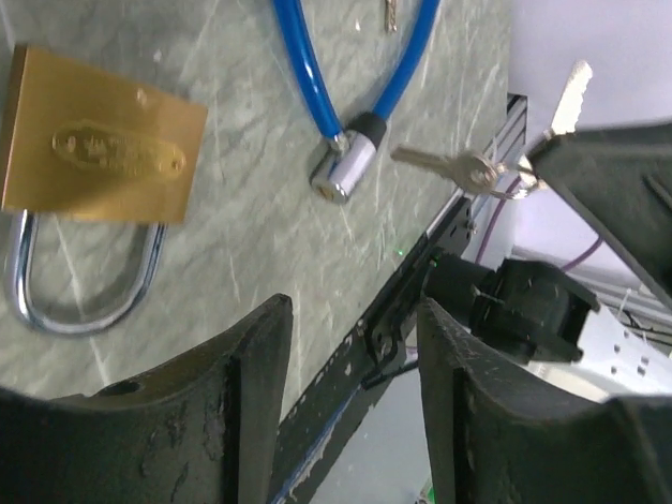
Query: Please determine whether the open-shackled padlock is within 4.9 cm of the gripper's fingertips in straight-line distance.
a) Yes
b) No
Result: b) No
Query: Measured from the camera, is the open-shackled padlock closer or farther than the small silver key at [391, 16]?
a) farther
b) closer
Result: b) closer
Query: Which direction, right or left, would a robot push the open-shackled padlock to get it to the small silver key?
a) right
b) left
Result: a) right
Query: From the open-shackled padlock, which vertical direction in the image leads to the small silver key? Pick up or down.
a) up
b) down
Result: a) up
